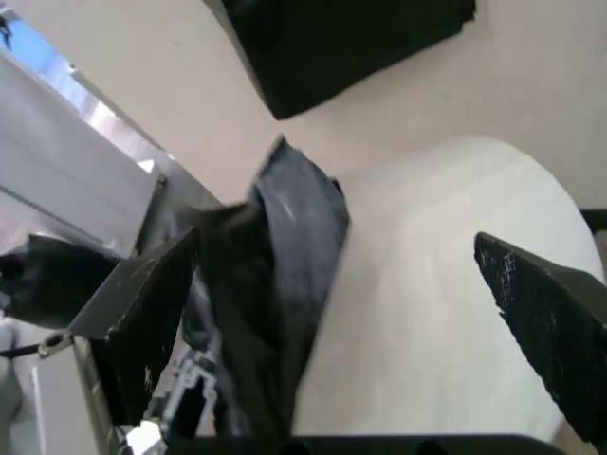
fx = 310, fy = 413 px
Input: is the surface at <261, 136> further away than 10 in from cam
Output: yep
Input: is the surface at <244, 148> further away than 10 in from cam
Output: yep
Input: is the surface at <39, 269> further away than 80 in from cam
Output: nope
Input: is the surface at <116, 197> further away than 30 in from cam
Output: yep
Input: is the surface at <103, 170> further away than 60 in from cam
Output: nope
